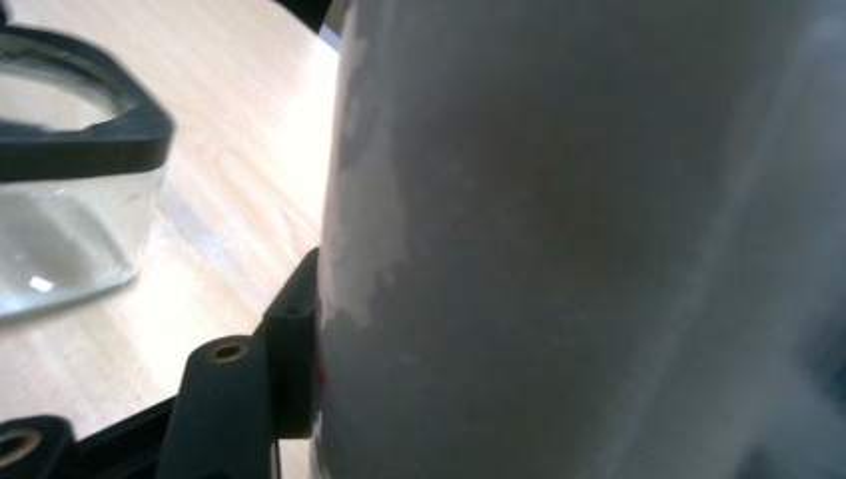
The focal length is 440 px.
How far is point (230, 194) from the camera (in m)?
0.278
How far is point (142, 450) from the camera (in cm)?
6.3
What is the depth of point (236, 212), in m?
0.269
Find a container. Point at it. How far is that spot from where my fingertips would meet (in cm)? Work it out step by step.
Where the fingertips would meet: pixel (456, 264), depth ≈ 11.2 cm
Container: pixel (80, 174), depth ≈ 14.3 cm
Forward = object depth - fingertip depth = 14.3 - 11.2 = 3.1 cm
Right of the fingertips ≈ -12.2 cm
Down from the fingertips ≈ -2.8 cm
Straight-line distance = √(forward² + right² + down²) = √(3.1² + (-12.2)² + (-2.8)²) = 12.9 cm
